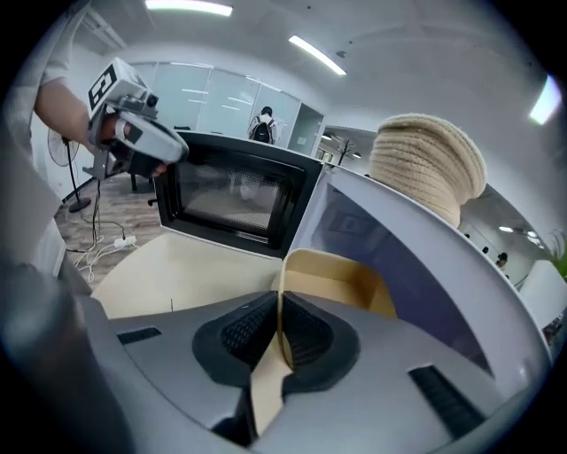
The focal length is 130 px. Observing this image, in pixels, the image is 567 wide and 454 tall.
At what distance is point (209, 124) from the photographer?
7.392 feet

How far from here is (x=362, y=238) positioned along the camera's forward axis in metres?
0.340

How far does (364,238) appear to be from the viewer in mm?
340

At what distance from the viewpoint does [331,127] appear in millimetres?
3387

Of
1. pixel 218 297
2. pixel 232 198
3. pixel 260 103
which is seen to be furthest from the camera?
pixel 260 103

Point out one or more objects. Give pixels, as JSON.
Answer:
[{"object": "container", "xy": [337, 285]}]

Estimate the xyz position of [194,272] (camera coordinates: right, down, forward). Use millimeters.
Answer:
(-184, 100, 245)

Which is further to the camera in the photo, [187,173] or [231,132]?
[231,132]

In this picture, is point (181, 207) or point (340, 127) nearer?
point (181, 207)

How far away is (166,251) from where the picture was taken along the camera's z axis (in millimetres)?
258

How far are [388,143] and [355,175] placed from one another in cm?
5.6

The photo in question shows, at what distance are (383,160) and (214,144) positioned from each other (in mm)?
254

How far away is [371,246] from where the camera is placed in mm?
347

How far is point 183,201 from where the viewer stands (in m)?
0.270

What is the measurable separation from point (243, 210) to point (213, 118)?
3.261 m

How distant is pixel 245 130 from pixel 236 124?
25.3 centimetres

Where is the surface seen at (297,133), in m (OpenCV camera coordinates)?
(0.532, -3.121, 4.028)

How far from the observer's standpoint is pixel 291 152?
20.4 centimetres
